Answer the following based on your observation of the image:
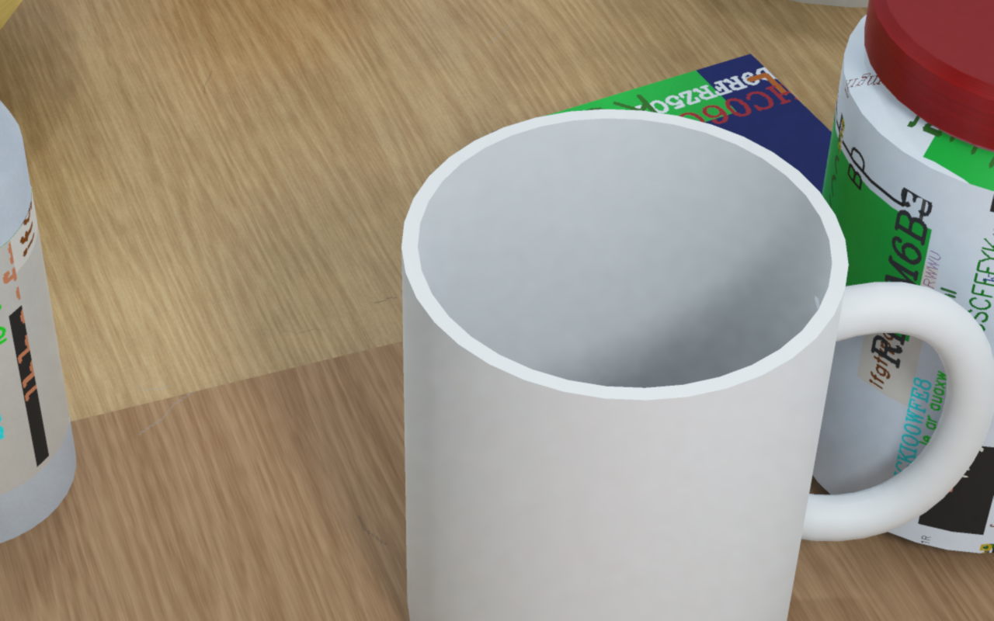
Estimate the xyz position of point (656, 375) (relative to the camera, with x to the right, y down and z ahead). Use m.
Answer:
(0.036, 0.015, 0.468)

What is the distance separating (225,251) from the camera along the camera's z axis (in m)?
0.55

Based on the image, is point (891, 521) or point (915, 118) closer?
point (915, 118)

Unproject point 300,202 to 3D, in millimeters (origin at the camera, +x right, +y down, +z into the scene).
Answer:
(-53, -29, 567)

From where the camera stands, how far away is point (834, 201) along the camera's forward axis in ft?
1.45

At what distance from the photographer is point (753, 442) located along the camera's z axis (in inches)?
14.95

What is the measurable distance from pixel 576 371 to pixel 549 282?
0.03 meters

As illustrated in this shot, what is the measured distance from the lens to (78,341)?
52.5cm

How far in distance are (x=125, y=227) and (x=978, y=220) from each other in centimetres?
24.5

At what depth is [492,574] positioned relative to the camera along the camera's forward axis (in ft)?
1.33

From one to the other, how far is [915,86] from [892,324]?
1.82 inches

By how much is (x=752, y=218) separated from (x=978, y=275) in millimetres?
46

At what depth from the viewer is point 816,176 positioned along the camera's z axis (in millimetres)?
534

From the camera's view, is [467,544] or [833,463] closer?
[467,544]

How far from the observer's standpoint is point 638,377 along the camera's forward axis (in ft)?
1.54

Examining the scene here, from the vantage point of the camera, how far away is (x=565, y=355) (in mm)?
466

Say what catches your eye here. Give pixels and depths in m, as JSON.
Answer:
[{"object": "mug", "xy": [641, 304], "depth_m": 0.456}]
